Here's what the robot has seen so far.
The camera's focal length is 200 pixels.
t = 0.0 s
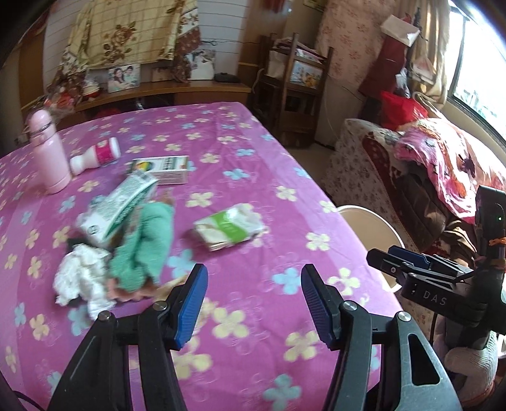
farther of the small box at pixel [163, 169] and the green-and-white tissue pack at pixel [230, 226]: The small box.
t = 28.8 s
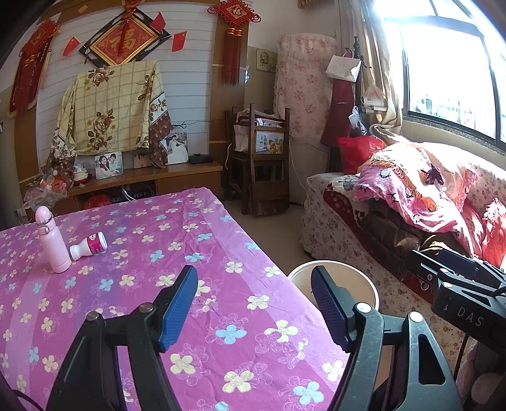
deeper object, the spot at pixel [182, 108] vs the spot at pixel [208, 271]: The spot at pixel [182, 108].
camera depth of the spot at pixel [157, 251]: 432 mm.
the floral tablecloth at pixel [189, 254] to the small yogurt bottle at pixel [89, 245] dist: 275 mm.
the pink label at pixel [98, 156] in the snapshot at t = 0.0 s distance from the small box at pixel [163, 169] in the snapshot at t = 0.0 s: 162 mm.
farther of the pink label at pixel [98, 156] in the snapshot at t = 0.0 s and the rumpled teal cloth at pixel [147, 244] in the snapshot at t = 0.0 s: The pink label.
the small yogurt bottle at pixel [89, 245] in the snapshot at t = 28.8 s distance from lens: 360 mm.
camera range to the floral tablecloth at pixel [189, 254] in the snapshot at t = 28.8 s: 432 mm.
